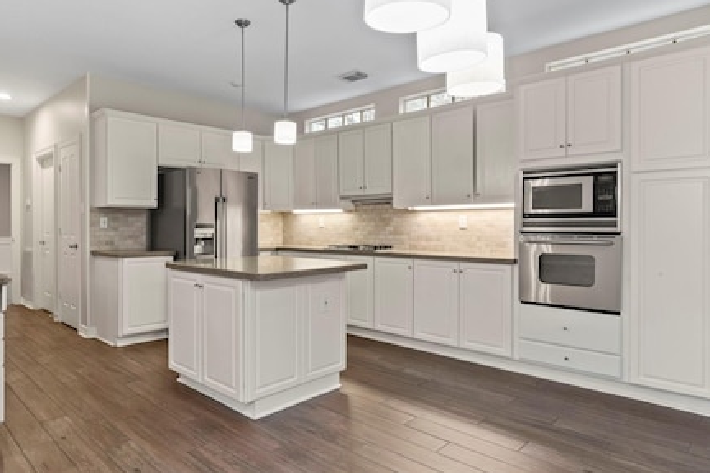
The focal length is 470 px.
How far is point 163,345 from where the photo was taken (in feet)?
15.2

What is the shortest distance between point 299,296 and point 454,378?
1.53 metres

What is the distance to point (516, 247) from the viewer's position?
4029mm

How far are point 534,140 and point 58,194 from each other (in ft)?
17.3

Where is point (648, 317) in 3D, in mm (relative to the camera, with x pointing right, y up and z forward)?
(1989, -557, 3421)

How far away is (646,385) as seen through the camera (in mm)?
3426

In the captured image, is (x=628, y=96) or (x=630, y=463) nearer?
(x=630, y=463)

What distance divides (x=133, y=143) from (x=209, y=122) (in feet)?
4.30

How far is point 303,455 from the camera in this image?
8.06 feet

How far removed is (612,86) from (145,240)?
189 inches

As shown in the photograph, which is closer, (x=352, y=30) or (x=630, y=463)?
(x=630, y=463)

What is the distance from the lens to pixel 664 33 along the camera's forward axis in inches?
152

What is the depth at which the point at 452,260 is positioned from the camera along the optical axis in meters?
4.35

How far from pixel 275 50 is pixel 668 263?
11.6ft

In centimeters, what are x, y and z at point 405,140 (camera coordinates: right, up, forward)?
(51, 101, 503)

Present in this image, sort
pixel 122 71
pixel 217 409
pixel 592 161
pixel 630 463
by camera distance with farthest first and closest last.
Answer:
1. pixel 122 71
2. pixel 592 161
3. pixel 217 409
4. pixel 630 463

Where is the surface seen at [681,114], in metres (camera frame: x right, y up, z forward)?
(2.11, 0.80, 3.28)

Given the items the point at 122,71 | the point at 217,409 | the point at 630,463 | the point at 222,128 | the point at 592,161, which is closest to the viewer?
the point at 630,463

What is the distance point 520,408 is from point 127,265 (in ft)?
12.1

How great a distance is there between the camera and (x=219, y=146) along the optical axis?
18.3ft

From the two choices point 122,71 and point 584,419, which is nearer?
point 584,419

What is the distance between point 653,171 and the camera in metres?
3.38

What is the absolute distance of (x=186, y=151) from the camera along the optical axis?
5254 mm
